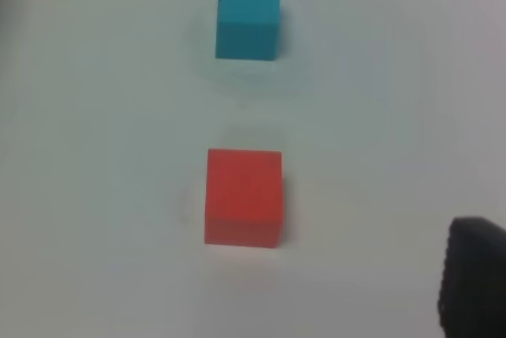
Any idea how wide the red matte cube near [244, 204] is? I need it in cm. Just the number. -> 4.0
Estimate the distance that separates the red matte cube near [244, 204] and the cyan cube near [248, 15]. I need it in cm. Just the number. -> 12.9
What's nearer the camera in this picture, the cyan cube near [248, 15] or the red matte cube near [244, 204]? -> red matte cube
